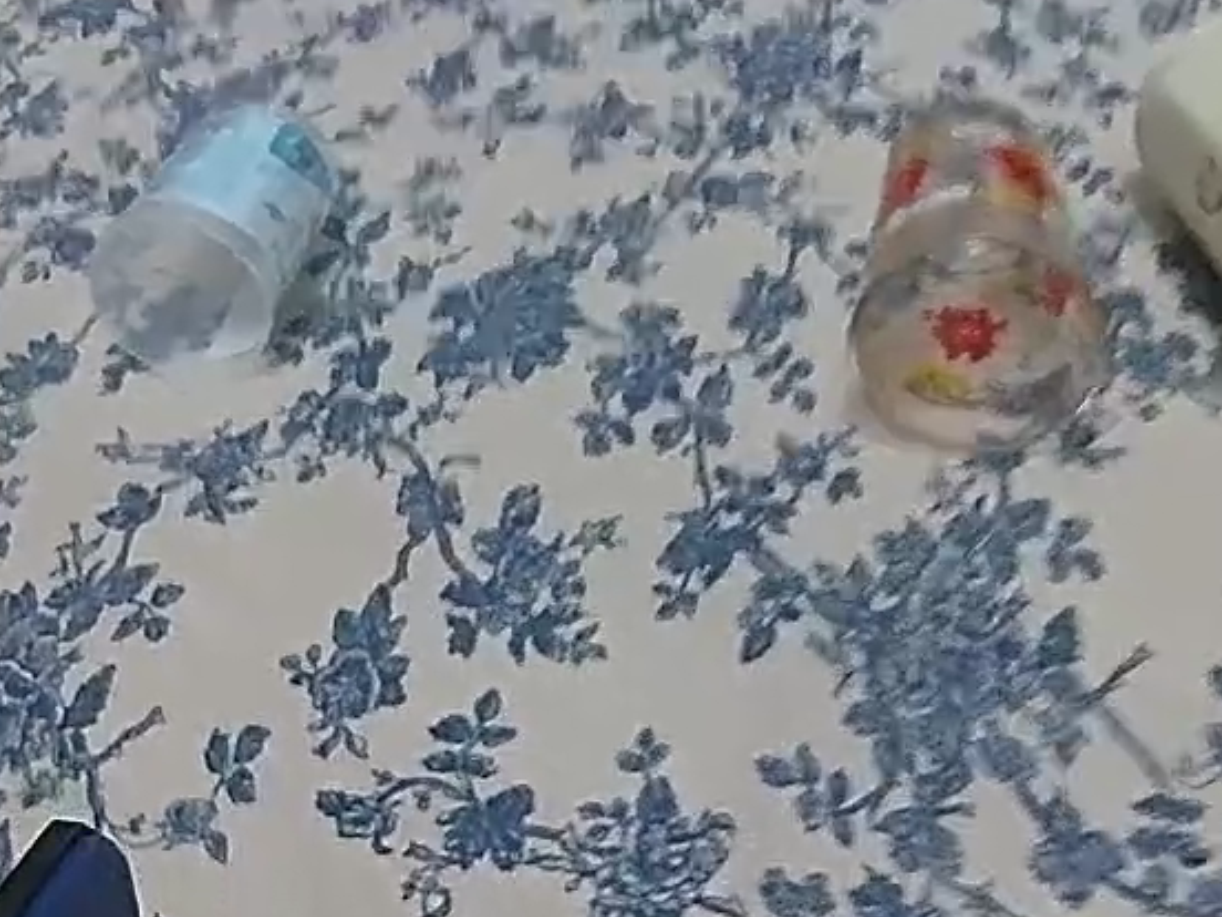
Input: I need the length of the small plastic bottle seen at (195, 269). [centimeters] No need to be exact.
Output: I'd say 9cm.
